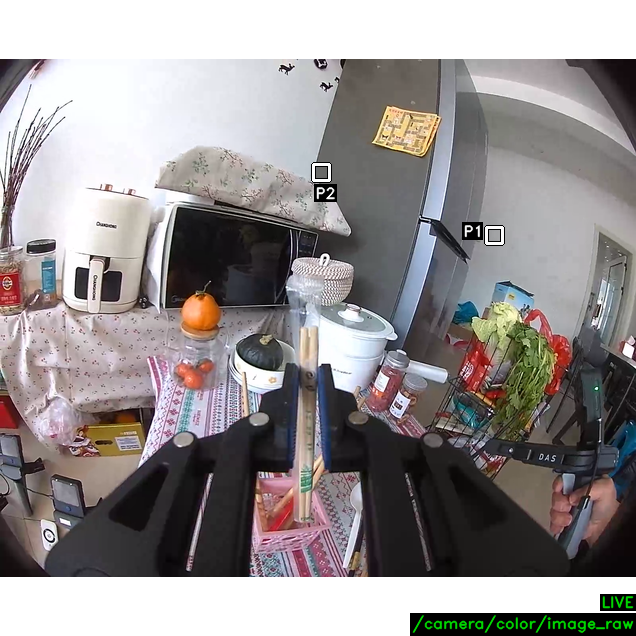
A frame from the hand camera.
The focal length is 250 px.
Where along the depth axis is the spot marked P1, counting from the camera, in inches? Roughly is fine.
86 inches.

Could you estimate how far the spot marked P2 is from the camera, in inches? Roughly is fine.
38 inches or so.

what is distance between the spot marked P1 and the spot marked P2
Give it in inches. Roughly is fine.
I'd say 99 inches.

